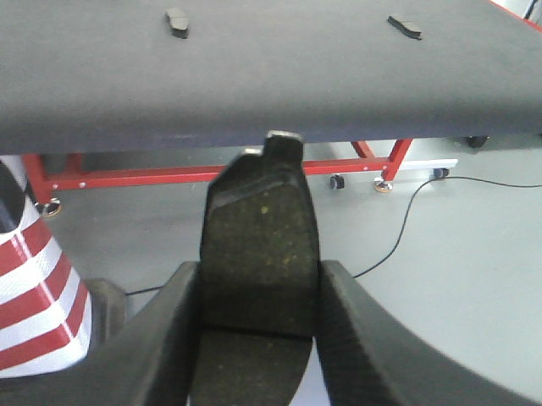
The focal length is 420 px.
Find the distance between the spot at (522,343) and the camera. A rough figure will do.

around 1278 millimetres

Could you estimate how far the spot at (67,44) is from the camera? A rough figure will do.

around 709 millimetres

How distant is the spot at (428,19) from the spot at (165,259)? A rough figure will do.

around 1008 millimetres

